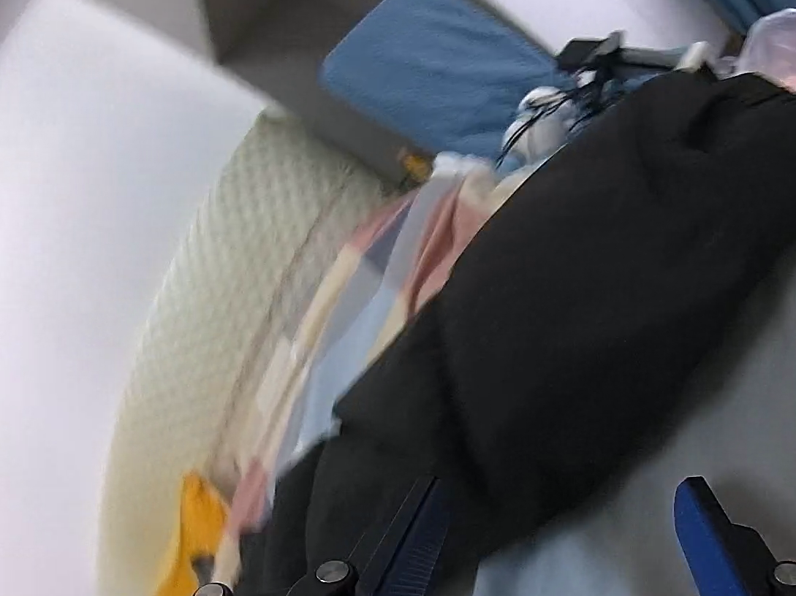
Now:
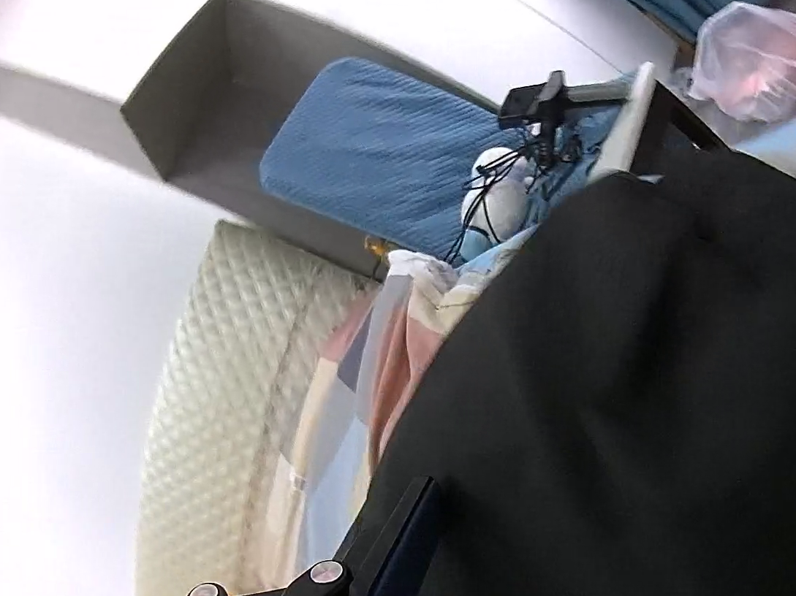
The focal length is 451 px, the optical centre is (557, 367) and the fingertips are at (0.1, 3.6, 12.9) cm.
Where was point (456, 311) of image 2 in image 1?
[506, 192]
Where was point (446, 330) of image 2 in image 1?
[496, 205]
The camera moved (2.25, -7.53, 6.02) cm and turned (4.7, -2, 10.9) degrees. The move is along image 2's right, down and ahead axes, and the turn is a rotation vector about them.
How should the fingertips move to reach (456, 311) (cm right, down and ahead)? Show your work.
In image 1: (506, 192)
Lens distortion: too large to triangulate
Depth ≈ 36.5 cm
Right of the camera = (x − centre x) × depth ÷ focal length = (456 − 557) × 36.5 ÷ 451 = -8.2 cm
Down from the camera = (y − centre y) × depth ÷ focal length = (311 − 367) × 36.5 ÷ 451 = -4.5 cm
From the fingertips = (right, down, depth) − fingertips = (-8.2, -4.5, 36.5) − (0.1, 3.6, 12.9) = (-8.3, -8.1, 23.6) cm
Would the fingertips close on that exact spot? no
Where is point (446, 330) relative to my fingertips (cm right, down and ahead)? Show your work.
In image 1: (496, 205)
Lens distortion: too large to triangulate
Depth ≈ 37.0 cm
Right of the camera ≈ -9.3 cm
Down from the camera ≈ -3.1 cm
From the fingertips = (right, down, depth) − fingertips = (-9.3, -3.1, 37.0) − (0.1, 3.6, 12.9) = (-9.4, -6.7, 24.1) cm
Would the fingertips close on that exact spot? no
